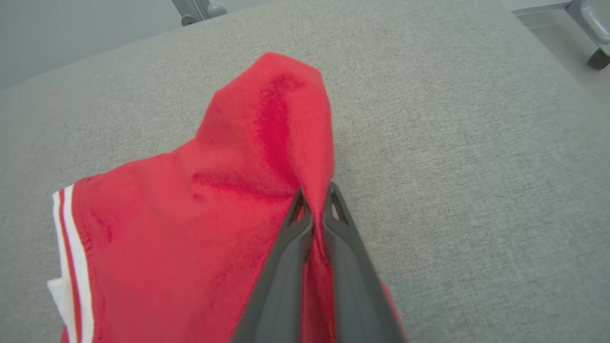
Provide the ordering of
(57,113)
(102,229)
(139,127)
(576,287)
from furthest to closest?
(57,113) > (139,127) > (102,229) > (576,287)

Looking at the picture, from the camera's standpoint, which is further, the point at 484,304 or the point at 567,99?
the point at 567,99

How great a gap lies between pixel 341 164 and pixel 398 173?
40mm

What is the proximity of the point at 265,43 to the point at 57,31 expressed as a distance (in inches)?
24.20

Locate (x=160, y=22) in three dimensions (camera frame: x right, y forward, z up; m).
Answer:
(-0.332, 0.549, 0.344)

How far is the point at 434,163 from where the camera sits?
171mm

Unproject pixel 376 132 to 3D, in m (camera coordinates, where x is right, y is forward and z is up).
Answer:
(0.055, 0.187, 0.030)

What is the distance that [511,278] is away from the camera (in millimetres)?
138

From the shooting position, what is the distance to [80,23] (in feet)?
1.70

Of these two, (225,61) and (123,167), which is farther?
(225,61)

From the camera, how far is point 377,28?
0.24m

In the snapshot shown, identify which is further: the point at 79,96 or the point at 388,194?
the point at 79,96

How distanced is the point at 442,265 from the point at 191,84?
9.92 inches

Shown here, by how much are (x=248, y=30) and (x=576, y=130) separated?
0.996ft

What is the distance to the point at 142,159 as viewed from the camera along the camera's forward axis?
0.641 feet

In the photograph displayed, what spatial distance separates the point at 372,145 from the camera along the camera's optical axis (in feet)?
0.60

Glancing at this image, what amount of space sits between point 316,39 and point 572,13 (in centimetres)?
81.8

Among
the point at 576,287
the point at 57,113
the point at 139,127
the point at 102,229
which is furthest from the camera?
the point at 57,113

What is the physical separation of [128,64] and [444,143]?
323 mm

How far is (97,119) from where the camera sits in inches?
8.91

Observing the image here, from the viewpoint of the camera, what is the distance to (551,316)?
12.8 centimetres

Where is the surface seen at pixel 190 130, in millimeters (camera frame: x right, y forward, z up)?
(-96, 206, 35)

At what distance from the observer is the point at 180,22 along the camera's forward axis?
55.8 centimetres
